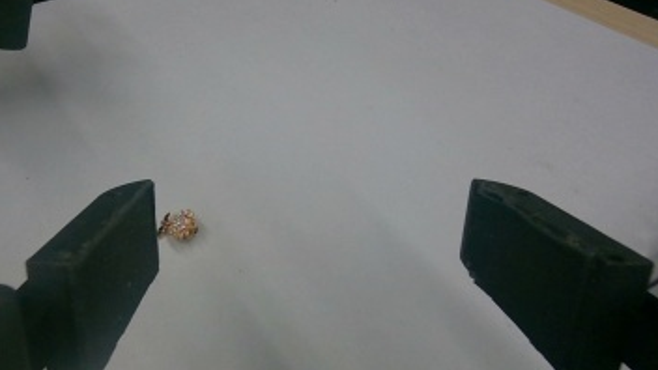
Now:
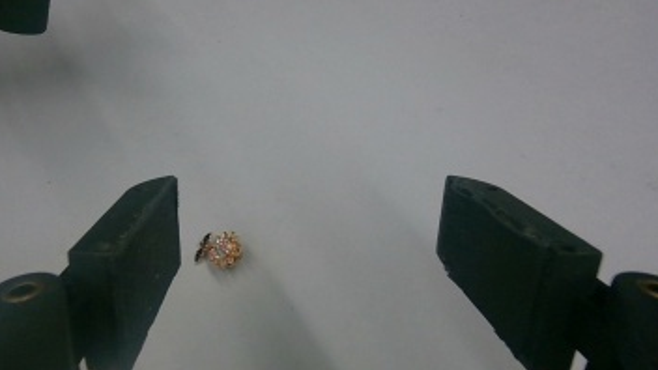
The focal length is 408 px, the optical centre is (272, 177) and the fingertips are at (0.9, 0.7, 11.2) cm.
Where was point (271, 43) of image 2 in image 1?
[229, 58]
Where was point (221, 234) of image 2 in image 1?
[178, 212]
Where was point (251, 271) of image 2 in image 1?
[208, 244]
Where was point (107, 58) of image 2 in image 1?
[79, 73]
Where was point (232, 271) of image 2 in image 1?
[189, 242]
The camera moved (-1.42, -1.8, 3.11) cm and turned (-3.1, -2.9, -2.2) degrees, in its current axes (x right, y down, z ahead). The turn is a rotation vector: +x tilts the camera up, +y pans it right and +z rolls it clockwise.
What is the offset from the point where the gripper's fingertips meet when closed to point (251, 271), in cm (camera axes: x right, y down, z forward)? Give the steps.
In image 1: (208, 244)
Lens distortion: small
With the camera's turn undone = (208, 244) rotated by (3.1, 2.9, 2.2) degrees = (227, 219)
Parallax in y = 219 − 271 = -52 px
Pixels from centre = 219 − 177 = 42 px
Depth = (focal length × move down − pixels from centre × move ahead) ÷ parallax = (408 × (-1.8) − 42 × 3.11) ÷ (-52) = (-734.4 − 130.62) ÷ (-52) = -865.02 ÷ (-52) = 16.6 cm
Right of the camera = (x − centre x) × depth ÷ focal length = (251 − 272) × 16.6 ÷ 408 = -0.9 cm
Down from the camera = (y − centre y) × depth ÷ focal length = (271 − 177) × 16.6 ÷ 408 = 3.8 cm
From the fingertips = (right, down, depth) − fingertips = (-0.9, 3.8, 16.6) − (0.9, 0.7, 11.2) = (-1.8, 3.1, 5.4) cm
Between the fingers? no
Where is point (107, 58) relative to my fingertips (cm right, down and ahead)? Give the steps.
In image 1: (79, 73)
Lens distortion: small
With the camera's turn undone = (79, 73) rotated by (3.1, 2.9, 2.2) degrees = (105, 45)
Parallax in y = 45 − 58 = -13 px
Pixels from centre = 45 − 177 = -132 px
Depth = (focal length × move down − pixels from centre × move ahead) ÷ parallax = (408 × (-1.8) − (-132) × 3.11) ÷ (-13) = (-734.4 − (-410.52)) ÷ (-13) = -323.88 ÷ (-13) = 24.9 cm
Right of the camera = (x − centre x) × depth ÷ focal length = (107 − 272) × 24.9 ÷ 408 = -10.1 cm
Down from the camera = (y − centre y) × depth ÷ focal length = (58 − 177) × 24.9 ÷ 408 = -7.3 cm
From the fingertips = (right, down, depth) − fingertips = (-10.1, -7.3, 24.9) − (0.9, 0.7, 11.2) = (-11.0, -8.0, 13.7) cm
Between the fingers? no
